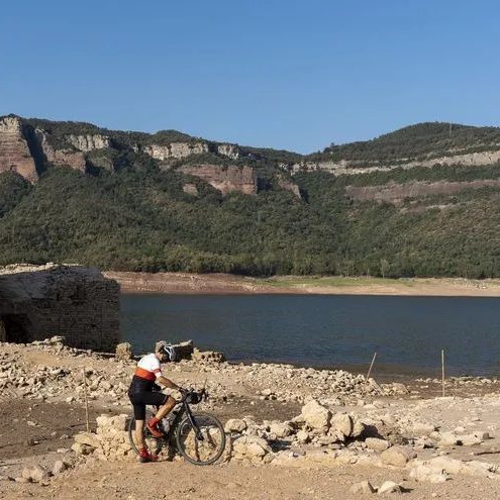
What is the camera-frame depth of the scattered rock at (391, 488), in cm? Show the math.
Edges: (377, 490), (405, 488)
Real size across the view: about 30.5 cm
Apparent size = sqrt((405 - 377)^2 + (490 - 488)^2) = 28 px
Focal length: about 780 px
Distance = focal length * real size / apparent size = 780 * 30.5 / 28 = 849.6 cm
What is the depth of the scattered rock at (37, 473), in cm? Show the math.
Edges: (21, 474), (50, 474)
Real size across the view: about 36.2 cm
Apparent size = 50 - 21 = 29 px
Distance = focal length * real size / apparent size = 780 * 36.2 / 29 = 973.7 cm
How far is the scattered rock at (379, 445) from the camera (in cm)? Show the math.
Edges: (364, 440), (391, 446)
Real size across the view: about 36.2 cm
Apparent size = sqrt((391 - 364)^2 + (446 - 440)^2) = 28 px
Distance = focal length * real size / apparent size = 780 * 36.2 / 28 = 1008.4 cm
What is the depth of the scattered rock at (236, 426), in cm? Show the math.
Edges: (224, 425), (248, 425)
Real size across the view: about 34.7 cm
Apparent size = 248 - 224 = 24 px
Distance = focal length * real size / apparent size = 780 * 34.7 / 24 = 1127.8 cm
